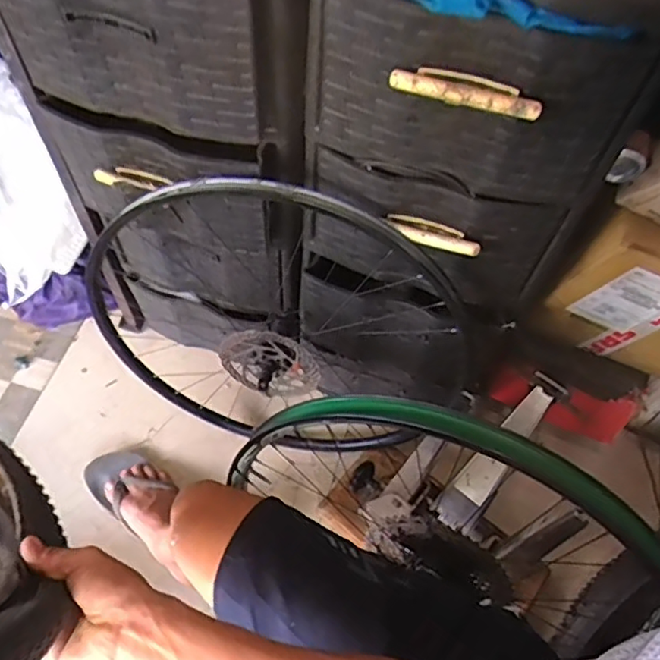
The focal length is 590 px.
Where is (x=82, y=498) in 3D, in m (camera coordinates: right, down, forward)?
(-0.444, 0.303, 1.063)

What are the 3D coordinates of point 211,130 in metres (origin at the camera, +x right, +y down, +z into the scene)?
(-0.135, -0.226, 0.674)

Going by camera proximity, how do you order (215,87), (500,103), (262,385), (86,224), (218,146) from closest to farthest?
(500,103)
(215,87)
(218,146)
(262,385)
(86,224)

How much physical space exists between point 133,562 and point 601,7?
40.67 inches

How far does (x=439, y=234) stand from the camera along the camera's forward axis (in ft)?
2.355

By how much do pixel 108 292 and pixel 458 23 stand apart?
888mm

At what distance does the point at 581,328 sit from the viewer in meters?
0.925

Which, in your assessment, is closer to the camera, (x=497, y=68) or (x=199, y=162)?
(x=497, y=68)

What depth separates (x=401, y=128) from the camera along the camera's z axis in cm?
62.8

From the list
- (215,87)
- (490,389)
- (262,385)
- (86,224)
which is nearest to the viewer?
(215,87)

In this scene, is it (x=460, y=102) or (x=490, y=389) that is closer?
(x=460, y=102)

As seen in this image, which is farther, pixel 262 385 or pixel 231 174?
pixel 262 385

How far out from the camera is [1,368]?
119.9cm

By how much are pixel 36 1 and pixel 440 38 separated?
1.335 ft

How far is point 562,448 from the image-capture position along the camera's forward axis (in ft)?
3.893

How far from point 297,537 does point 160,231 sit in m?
0.542

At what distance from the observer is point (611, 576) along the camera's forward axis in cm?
91.6

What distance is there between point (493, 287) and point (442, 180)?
0.199 m

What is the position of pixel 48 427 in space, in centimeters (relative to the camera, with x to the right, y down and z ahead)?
(-54.3, 18.8, 114.4)

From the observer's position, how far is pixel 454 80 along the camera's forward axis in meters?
0.547

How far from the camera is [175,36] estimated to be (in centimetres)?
58.1

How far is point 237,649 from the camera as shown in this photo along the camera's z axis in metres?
0.427

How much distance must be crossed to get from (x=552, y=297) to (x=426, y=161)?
13.18 inches
